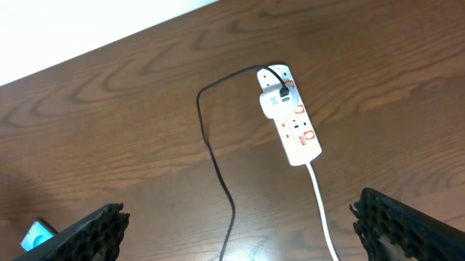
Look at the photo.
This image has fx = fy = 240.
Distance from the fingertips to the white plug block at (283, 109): 0.364 m.
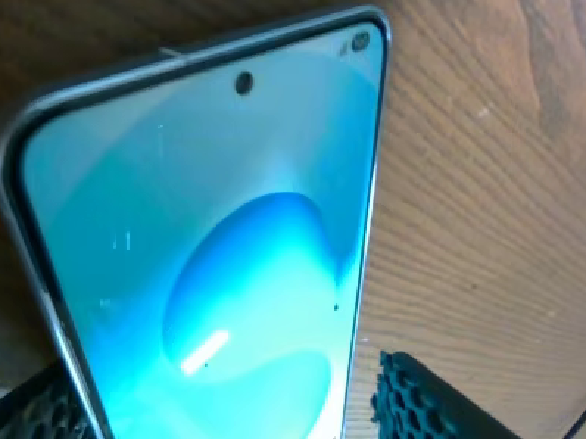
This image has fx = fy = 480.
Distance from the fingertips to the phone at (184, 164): 0.049 m.
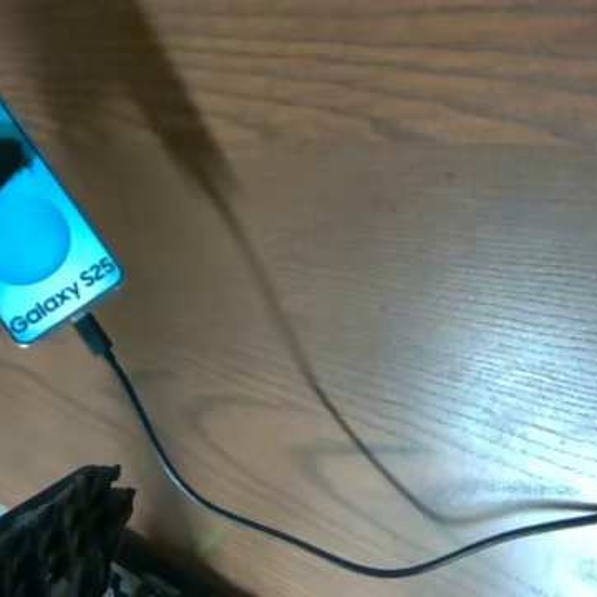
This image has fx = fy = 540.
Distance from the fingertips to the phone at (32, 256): 0.272 m.
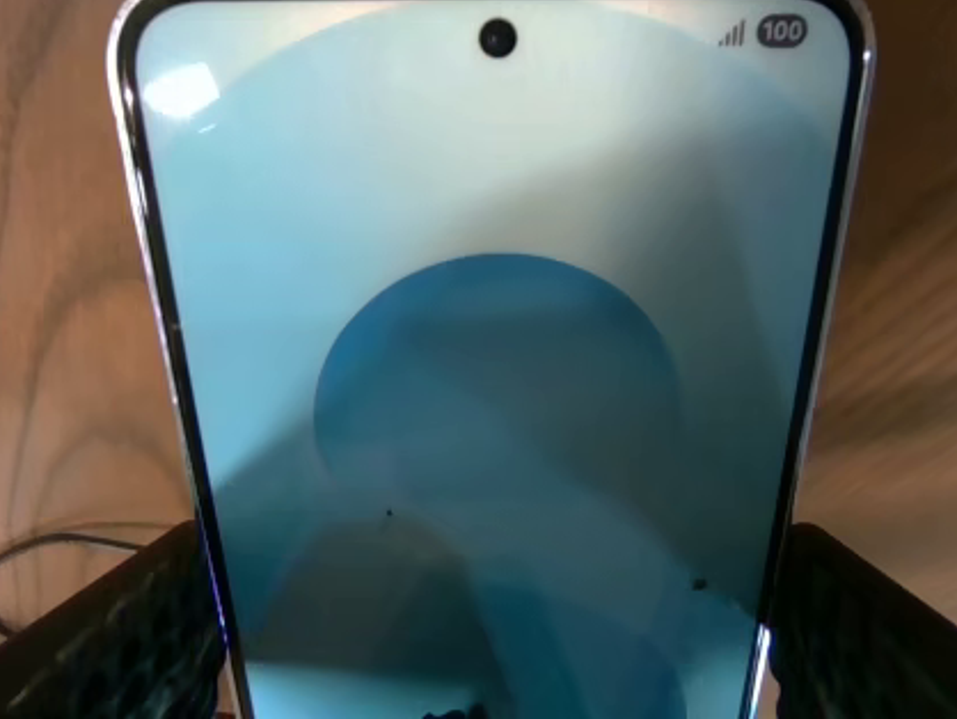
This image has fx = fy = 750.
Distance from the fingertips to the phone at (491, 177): 0.052 m.
